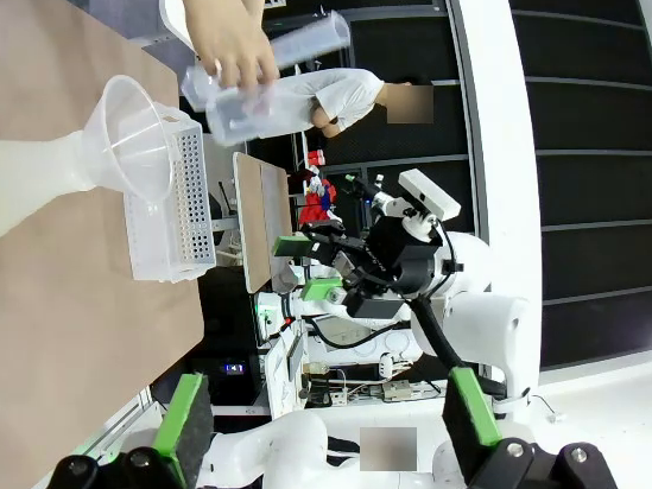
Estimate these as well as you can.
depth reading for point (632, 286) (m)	4.3
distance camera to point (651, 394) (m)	3.4
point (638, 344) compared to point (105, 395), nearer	point (105, 395)
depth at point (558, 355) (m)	4.5
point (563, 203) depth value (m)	4.3
